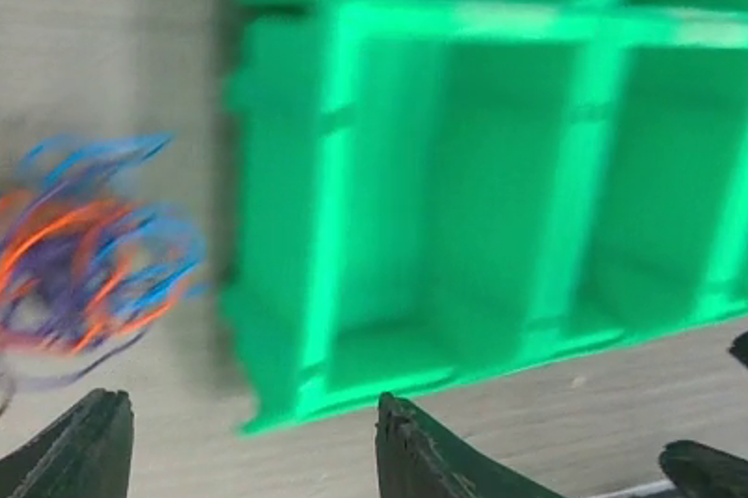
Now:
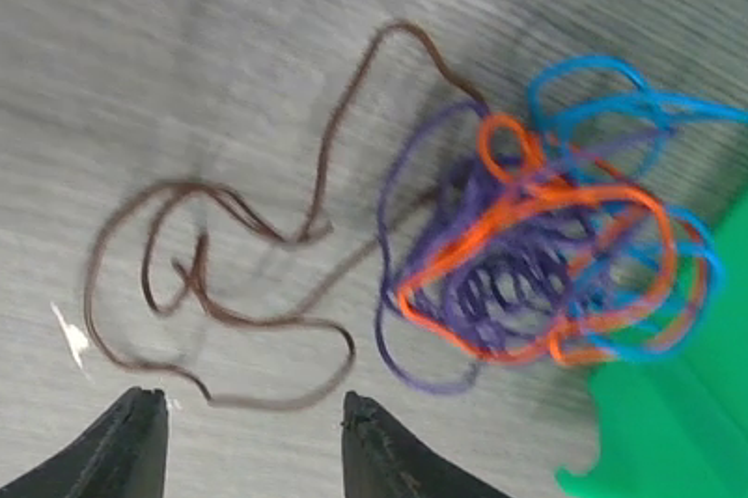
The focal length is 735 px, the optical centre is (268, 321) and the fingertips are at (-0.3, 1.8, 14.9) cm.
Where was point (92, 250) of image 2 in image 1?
out of view
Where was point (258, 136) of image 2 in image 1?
out of view
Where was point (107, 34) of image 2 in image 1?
out of view
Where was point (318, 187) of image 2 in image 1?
out of view
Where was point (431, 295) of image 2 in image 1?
[17, 324]
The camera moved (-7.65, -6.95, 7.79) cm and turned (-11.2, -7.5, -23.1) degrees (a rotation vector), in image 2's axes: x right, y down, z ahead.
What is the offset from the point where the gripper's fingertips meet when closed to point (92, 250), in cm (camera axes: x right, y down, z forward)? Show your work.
In image 1: out of view, so can't triangulate
Estimated depth ≈ 19.3 cm
Right of the camera = (x - centre x) · depth / focal length = (92 - 268) · 19.3 / 735 = -4.6 cm
Down from the camera = (y - centre y) · depth / focal length = (250 - 321) · 19.3 / 735 = -1.9 cm
Offset = (right, down, depth) - fingertips = (-4.6, -1.9, 19.3) - (-0.3, 1.8, 14.9) = (-4.3, -3.7, 4.4) cm
Would the fingertips close on that exact spot? no
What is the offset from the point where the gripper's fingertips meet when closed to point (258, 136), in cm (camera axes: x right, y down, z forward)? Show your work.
In image 1: out of view, so can't triangulate
Estimated depth ≈ 18.1 cm
Right of the camera = (x - centre x) · depth / focal length = (258 - 268) · 18.1 / 735 = -0.2 cm
Down from the camera = (y - centre y) · depth / focal length = (136 - 321) · 18.1 / 735 = -4.6 cm
Offset = (right, down, depth) - fingertips = (-0.2, -4.6, 18.1) - (-0.3, 1.8, 14.9) = (0.1, -6.4, 3.2) cm
Would the fingertips close on that exact spot? no
